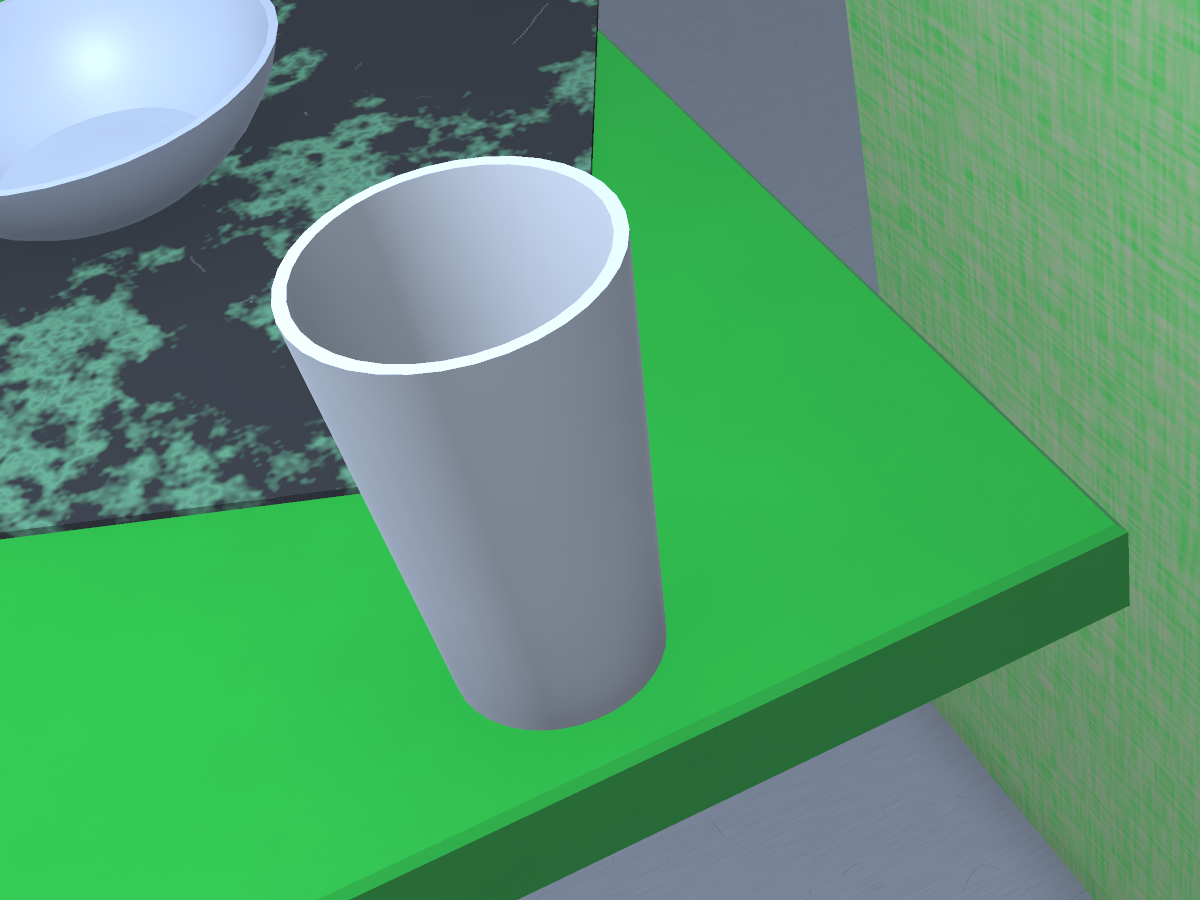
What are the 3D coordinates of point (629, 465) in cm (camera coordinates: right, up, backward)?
(0.6, -0.3, -39.9)

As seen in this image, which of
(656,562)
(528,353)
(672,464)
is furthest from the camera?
(672,464)

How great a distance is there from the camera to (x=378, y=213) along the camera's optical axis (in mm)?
409

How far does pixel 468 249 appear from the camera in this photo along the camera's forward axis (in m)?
0.419

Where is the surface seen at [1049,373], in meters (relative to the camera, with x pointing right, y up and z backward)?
(0.245, 0.042, -1.093)

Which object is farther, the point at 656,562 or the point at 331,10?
the point at 331,10

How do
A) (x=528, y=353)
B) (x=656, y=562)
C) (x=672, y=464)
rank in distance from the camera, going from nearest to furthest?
1. (x=528, y=353)
2. (x=656, y=562)
3. (x=672, y=464)

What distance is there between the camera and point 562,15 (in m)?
0.675

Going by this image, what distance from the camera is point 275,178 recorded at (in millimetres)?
628

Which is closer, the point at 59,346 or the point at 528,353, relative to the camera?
the point at 528,353

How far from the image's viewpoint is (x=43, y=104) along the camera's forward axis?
0.671 metres

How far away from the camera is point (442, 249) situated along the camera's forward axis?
418 millimetres

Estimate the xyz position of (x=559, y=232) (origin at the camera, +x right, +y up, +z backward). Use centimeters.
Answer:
(-0.8, 4.4, -40.9)

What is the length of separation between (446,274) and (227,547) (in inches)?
4.63

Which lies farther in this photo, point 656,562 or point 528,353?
point 656,562

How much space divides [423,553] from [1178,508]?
0.699m

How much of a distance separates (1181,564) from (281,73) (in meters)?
0.575

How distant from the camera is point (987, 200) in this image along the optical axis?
3.536 ft

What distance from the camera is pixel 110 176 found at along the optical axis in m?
0.573

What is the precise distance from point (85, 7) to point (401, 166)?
13.8 centimetres

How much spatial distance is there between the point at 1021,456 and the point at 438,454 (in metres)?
0.164

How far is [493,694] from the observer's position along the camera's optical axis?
16.93 inches

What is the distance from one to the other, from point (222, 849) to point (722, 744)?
0.358ft
